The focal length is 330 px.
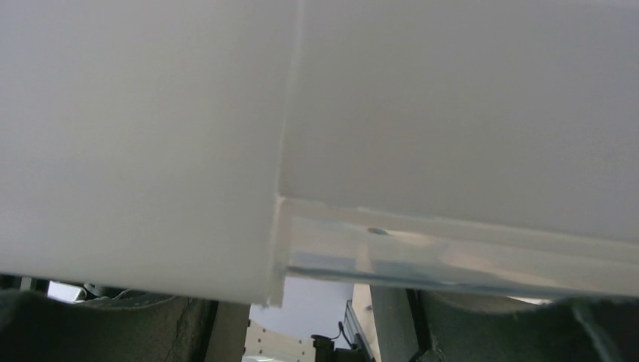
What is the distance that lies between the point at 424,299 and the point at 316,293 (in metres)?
1.018

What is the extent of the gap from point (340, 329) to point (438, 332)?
1030mm

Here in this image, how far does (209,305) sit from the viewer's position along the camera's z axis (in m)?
0.080

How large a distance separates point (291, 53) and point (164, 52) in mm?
26

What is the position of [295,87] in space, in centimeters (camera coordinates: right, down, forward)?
(-0.5, -2.1, 7.0)

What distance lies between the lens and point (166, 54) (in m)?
0.066

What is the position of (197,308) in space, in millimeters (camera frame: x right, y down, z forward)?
(-27, 28, 73)

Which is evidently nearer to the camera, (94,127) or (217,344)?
(94,127)

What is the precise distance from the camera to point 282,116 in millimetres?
71

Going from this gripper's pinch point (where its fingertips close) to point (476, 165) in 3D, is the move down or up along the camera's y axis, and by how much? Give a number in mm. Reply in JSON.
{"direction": "up", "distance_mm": 24}

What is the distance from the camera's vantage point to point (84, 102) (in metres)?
0.066

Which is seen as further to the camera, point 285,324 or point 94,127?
point 285,324

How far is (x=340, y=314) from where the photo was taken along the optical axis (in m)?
1.039

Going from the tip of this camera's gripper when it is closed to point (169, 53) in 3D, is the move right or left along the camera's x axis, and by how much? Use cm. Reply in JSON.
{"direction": "left", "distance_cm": 2.7}

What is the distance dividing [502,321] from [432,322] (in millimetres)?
23

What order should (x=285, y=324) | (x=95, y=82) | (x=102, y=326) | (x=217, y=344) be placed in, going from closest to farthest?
(x=102, y=326) < (x=95, y=82) < (x=217, y=344) < (x=285, y=324)

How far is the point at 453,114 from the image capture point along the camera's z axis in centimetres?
7.3

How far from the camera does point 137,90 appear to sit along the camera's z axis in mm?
66

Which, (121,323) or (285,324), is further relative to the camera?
(285,324)

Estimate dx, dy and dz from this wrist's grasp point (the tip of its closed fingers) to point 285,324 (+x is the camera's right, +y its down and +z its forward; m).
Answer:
(-0.104, 0.422, 0.868)

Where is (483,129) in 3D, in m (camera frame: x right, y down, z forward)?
(0.037, -0.012, 0.073)

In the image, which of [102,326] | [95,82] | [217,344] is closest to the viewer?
[102,326]

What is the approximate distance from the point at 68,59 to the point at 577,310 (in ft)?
0.300

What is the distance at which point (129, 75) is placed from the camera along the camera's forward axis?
65mm

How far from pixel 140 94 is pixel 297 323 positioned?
1.061m

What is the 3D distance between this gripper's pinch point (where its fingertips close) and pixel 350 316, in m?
0.889

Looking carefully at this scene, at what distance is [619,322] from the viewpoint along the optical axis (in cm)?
3.2
